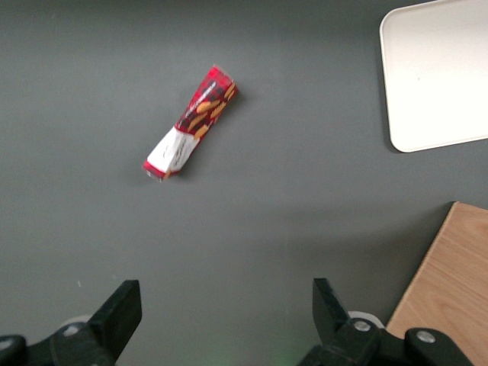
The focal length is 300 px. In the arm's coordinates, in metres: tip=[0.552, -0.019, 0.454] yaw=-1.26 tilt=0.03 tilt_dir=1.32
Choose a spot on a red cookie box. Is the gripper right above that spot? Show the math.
Red cookie box: at (191, 123)
Where the gripper would land: (244, 179)
Gap right in the picture ≈ -0.086 m
Gap up in the picture ≈ 0.108 m
Picture right, in the arm's axes = (cos(yaw), sin(yaw)) = (cos(-1.26), sin(-1.26)) = (0.306, -0.952)
Picture up, in the arm's axes = (-sin(yaw), cos(yaw)) = (0.952, 0.306)
Move = gap right × picture right + gap up × picture up = -0.086 × (0.306, -0.952) + 0.108 × (0.952, 0.306) = (0.076, 0.115) m
Goal = tip + move = (0.552, -0.019) + (0.076, 0.115) = (0.628, 0.096) m
Distance to move = √(0.076² + 0.115²) = 0.138 m
Lined up (within 0.02 m)? 0.138 ≥ 0.02, so no
